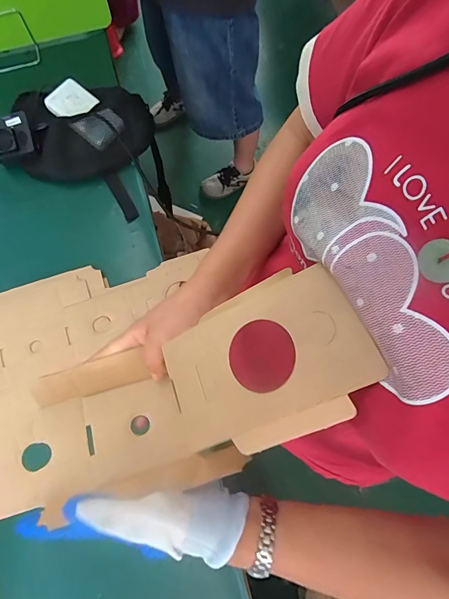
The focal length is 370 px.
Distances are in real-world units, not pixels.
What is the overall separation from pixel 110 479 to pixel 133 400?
0.254 ft

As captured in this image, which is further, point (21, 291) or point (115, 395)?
point (21, 291)

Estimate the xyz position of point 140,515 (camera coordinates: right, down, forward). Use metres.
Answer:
(-0.068, 0.174, 0.300)

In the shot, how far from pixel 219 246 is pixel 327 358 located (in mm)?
183

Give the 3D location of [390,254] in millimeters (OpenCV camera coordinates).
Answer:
(94, -26, 214)

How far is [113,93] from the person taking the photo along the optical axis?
66.3 cm

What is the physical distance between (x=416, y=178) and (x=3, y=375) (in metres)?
0.596

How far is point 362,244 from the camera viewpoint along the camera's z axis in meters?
0.226

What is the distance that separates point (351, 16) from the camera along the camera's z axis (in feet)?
0.955

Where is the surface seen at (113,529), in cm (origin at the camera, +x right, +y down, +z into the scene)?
(-8.6, 17.8, 28.9)

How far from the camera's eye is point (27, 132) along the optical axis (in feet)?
2.025

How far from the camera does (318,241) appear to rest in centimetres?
25.1

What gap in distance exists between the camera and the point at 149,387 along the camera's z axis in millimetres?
404

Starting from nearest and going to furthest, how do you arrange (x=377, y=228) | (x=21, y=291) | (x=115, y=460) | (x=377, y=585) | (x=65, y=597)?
(x=377, y=228) → (x=377, y=585) → (x=115, y=460) → (x=65, y=597) → (x=21, y=291)

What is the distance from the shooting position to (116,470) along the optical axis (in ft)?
1.214

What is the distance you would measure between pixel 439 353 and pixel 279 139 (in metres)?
0.295

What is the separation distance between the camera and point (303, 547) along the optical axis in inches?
13.16

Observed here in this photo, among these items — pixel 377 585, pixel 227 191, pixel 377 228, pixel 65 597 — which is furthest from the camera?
pixel 227 191

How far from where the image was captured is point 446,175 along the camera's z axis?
184 millimetres

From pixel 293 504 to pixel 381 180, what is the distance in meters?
0.302

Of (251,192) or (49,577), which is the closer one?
(251,192)

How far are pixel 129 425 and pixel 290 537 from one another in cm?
18.6

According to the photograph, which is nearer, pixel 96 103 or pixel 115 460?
pixel 115 460
